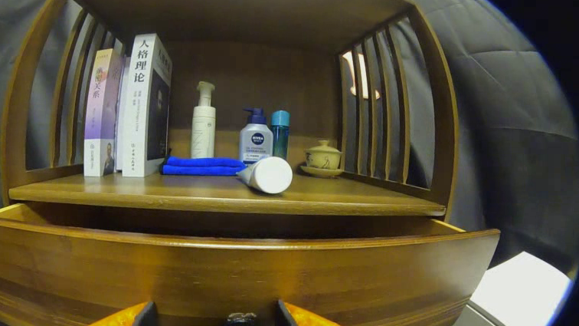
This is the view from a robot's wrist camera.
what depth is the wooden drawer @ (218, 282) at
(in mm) About 119 mm
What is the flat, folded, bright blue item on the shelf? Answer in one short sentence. It looks like a folded blue cloth or towel.
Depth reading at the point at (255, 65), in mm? About 576 mm
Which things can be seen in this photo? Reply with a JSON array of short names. ["books", "white pump bottle", "Nivea pump bottle", "teal bottle", "white tube", "blue cloth", "lidded cup on a saucer", "wooden shelf", "open wooden drawer", "orange gripper fingers", "grey fabric backdrop", "white object at lower right"]
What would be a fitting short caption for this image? Wooden shelf of books and toiletries above an open drawer
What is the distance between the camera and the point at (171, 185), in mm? About 264 mm
